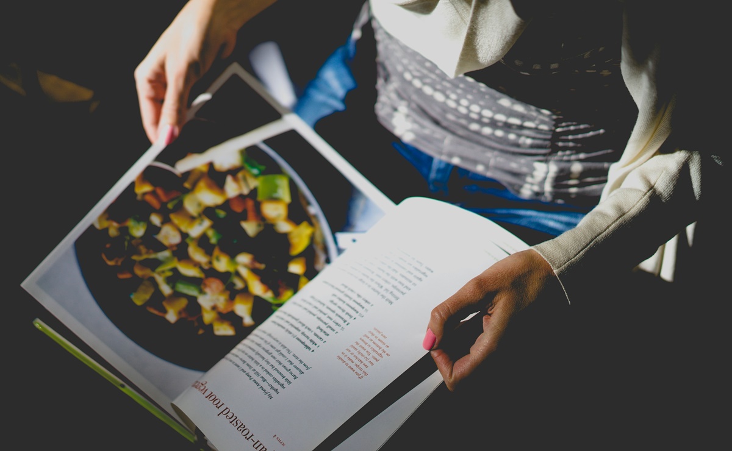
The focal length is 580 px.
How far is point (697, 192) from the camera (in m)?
0.619
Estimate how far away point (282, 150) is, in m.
0.791
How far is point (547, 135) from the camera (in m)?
0.713
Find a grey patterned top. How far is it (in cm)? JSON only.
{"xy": [519, 108], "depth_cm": 70.5}
